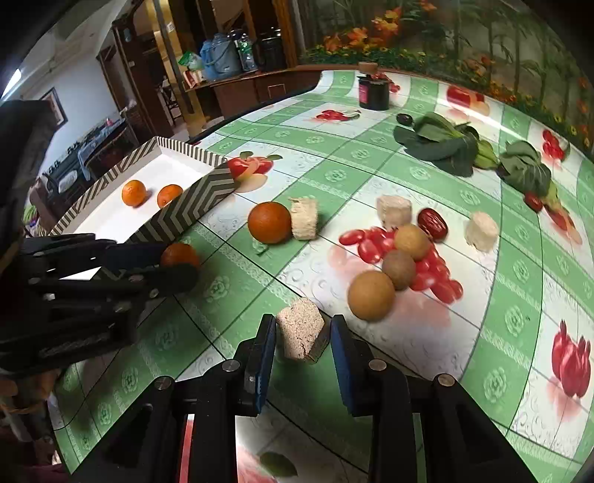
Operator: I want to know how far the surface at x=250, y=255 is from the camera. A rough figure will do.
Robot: Approximately 0.17 metres.
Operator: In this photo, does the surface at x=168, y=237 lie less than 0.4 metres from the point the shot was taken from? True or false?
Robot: True.
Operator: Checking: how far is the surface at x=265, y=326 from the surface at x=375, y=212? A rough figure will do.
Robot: My estimate is 0.13 metres.
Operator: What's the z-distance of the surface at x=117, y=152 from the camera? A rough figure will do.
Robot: The surface at x=117, y=152 sits about 2.56 metres away.
